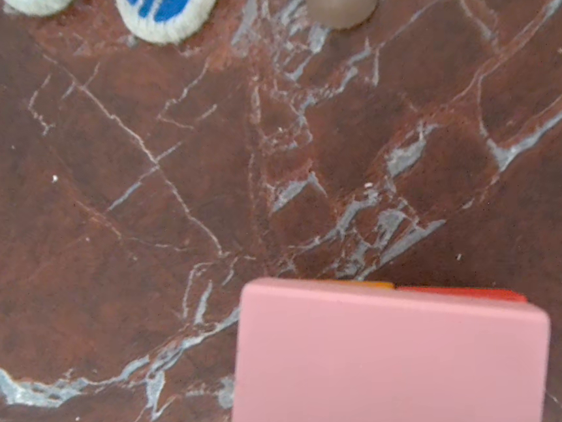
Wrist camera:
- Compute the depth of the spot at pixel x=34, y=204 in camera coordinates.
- Estimated at 15.4 centimeters.
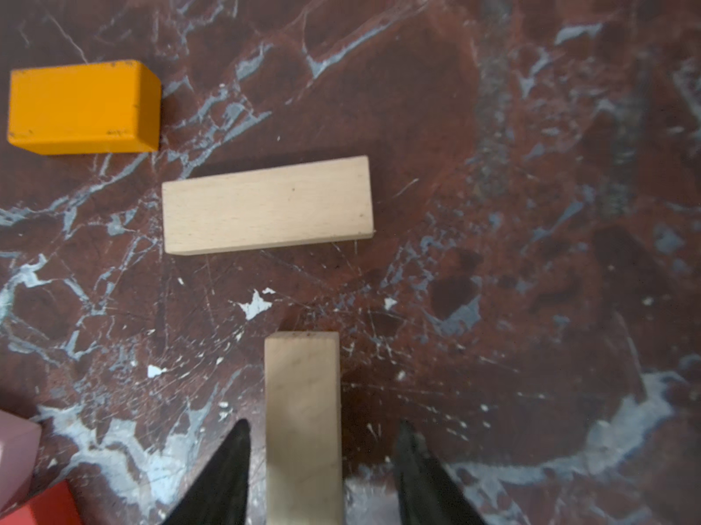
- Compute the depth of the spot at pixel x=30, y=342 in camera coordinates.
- Estimated at 11.6 centimeters.
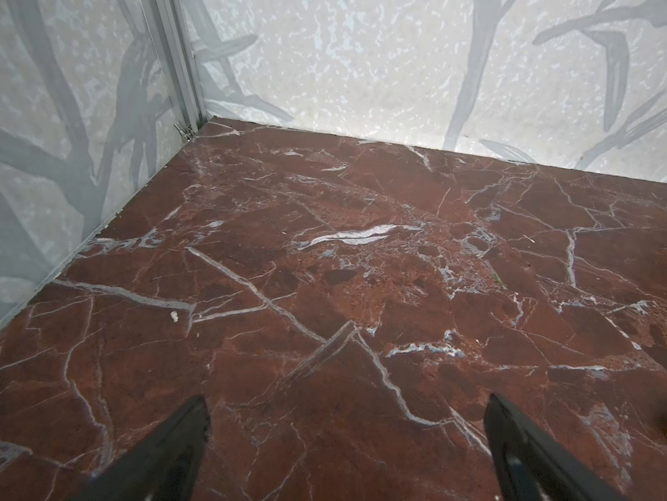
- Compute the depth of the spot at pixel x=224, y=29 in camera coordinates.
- Estimated at 36.8 centimeters.
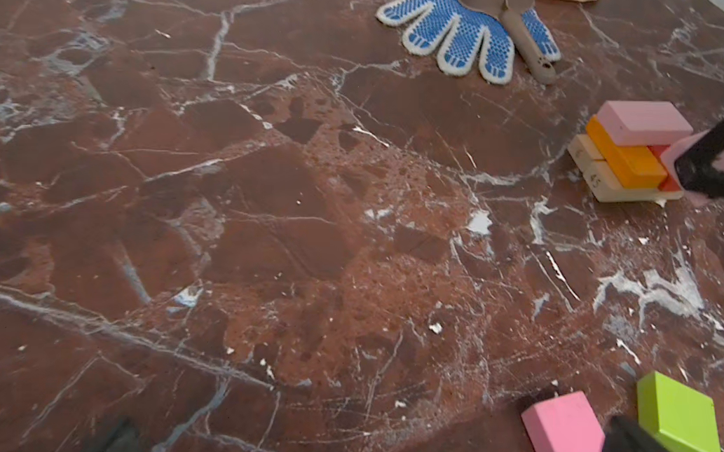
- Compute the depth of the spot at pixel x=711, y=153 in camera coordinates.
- Estimated at 20.9 centimeters.
